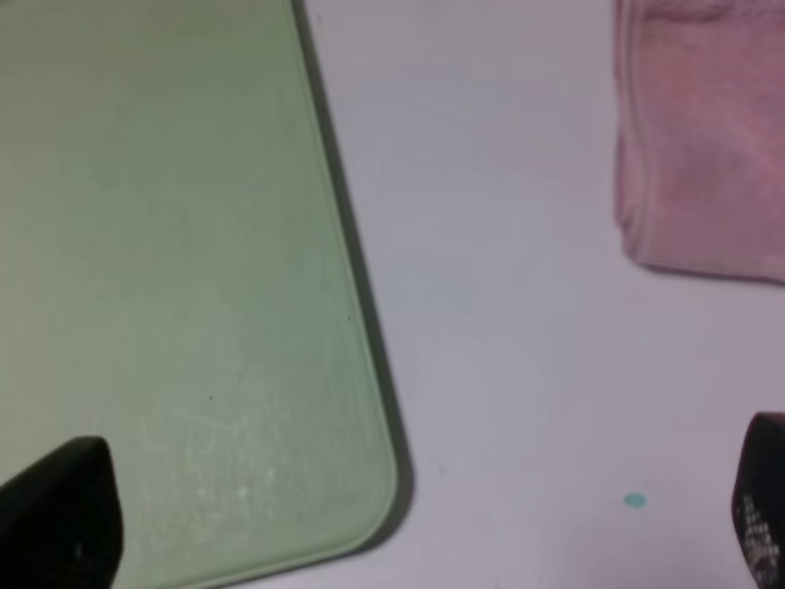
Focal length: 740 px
distance camera to the towel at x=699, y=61: 0.379 metres
the towel left or right of hand: Right
